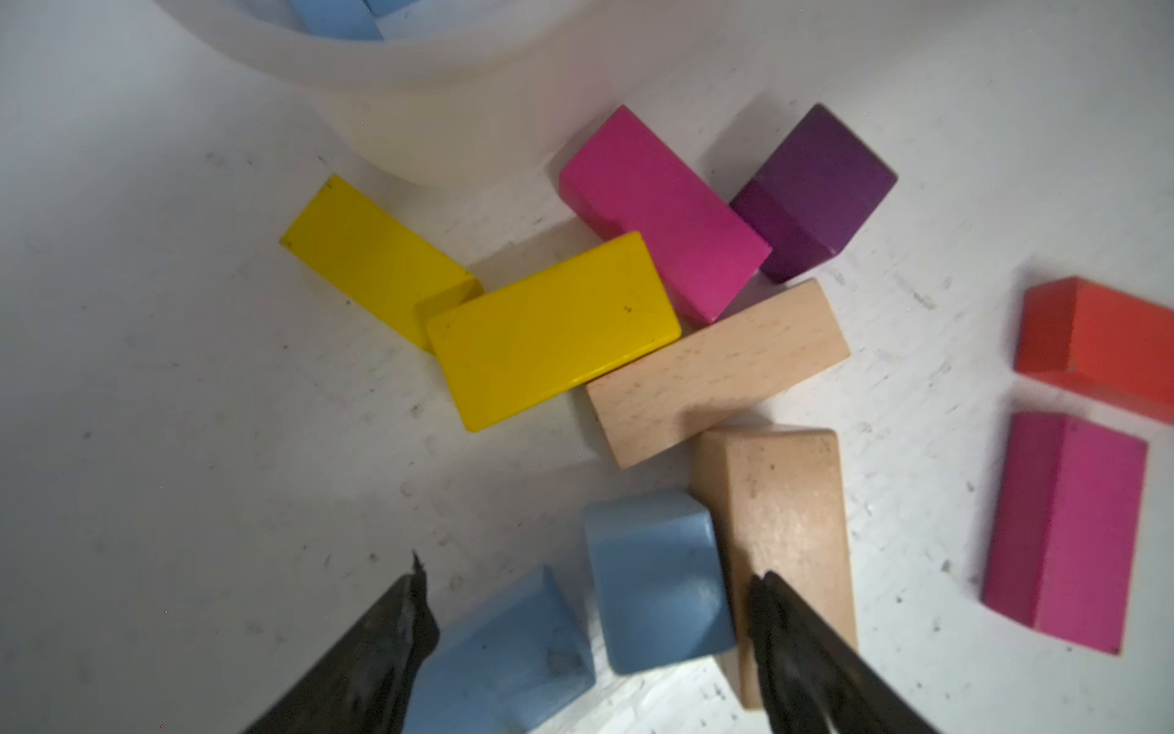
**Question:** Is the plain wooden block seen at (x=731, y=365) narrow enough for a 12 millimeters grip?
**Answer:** No

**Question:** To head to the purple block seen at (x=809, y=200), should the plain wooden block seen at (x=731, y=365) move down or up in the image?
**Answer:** Up

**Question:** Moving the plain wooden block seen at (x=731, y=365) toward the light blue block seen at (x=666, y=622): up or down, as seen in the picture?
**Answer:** Down

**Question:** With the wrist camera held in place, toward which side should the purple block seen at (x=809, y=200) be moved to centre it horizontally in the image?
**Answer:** Left

